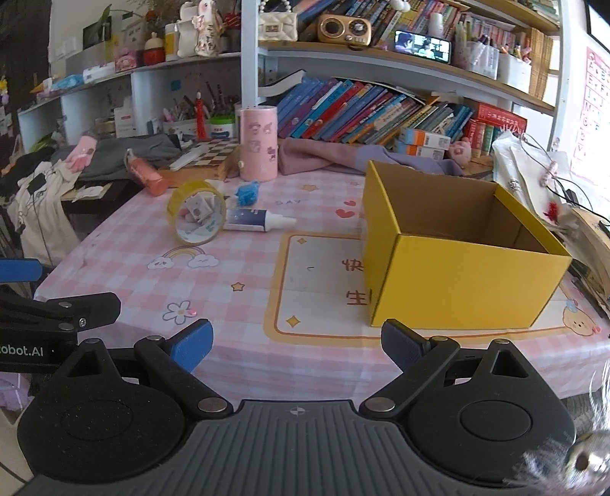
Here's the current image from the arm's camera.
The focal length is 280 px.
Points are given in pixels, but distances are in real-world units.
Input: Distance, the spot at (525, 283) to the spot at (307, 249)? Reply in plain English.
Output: In the real scene, the spot at (525, 283) and the spot at (307, 249) are separated by 28.8 centimeters, point to point.
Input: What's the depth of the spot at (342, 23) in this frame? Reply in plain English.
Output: The distance from the camera to the spot at (342, 23) is 52.5 centimeters.
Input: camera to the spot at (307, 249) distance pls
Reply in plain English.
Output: Along the camera's viewing axis, the spot at (307, 249) is 40.0 centimeters out.
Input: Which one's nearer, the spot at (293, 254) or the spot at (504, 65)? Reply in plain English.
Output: Of the two, the spot at (293, 254) and the spot at (504, 65), the one nearest the camera is the spot at (293, 254).
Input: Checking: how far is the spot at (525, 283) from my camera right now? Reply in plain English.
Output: Along the camera's viewing axis, the spot at (525, 283) is 23.0 centimeters out.
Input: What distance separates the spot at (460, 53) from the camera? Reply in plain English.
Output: Along the camera's viewing axis, the spot at (460, 53) is 51.9 centimeters out.
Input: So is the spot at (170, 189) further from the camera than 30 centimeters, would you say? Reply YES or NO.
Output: YES
